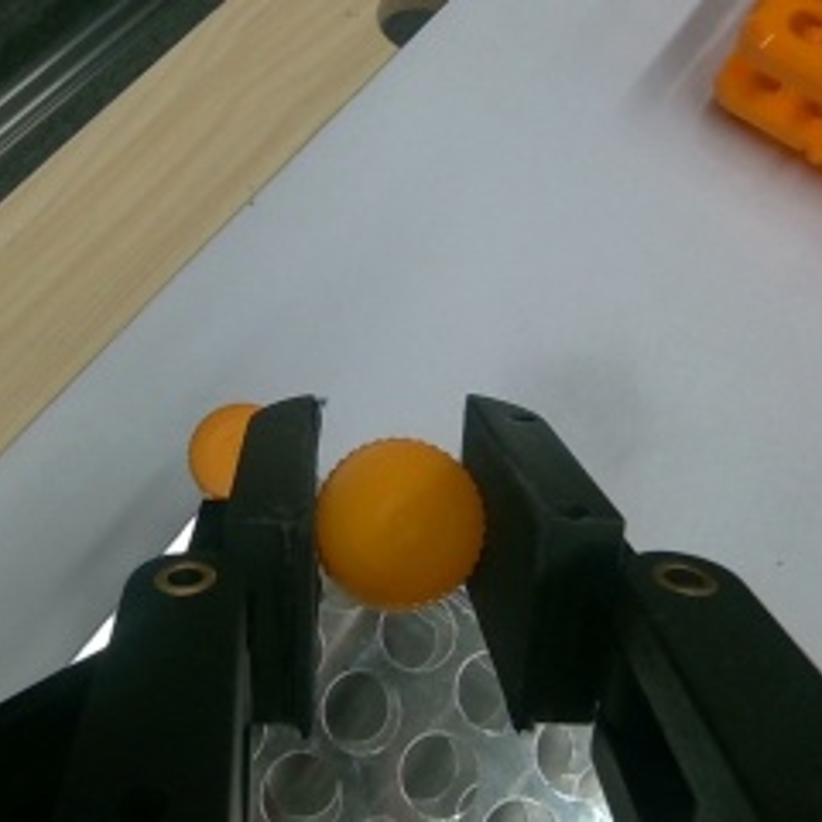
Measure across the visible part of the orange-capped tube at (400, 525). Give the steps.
Actual size ≈ 2.0 cm
Opposite edges: (400, 440), (400, 611)
Size in the image = 611 − 440 = 171 px
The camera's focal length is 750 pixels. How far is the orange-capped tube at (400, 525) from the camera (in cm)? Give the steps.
Depth = focal length × actual size ÷ size in the image = 750 × 2.0 ÷ 171 = 8.8 cm
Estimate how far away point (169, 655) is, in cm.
6.2
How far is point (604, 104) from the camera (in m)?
0.328
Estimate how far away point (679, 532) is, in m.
0.268
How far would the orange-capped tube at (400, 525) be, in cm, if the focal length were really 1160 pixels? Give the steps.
Depth = focal length × actual size ÷ size in the image = 1160 × 2.0 ÷ 171 = 13.6 cm
